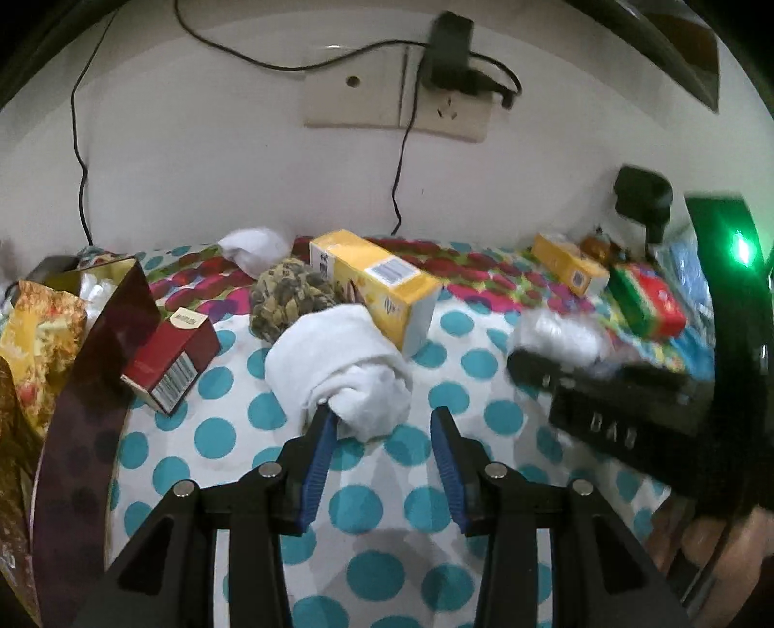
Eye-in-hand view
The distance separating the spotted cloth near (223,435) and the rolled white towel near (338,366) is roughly 8 cm.
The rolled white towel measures 6 cm across.
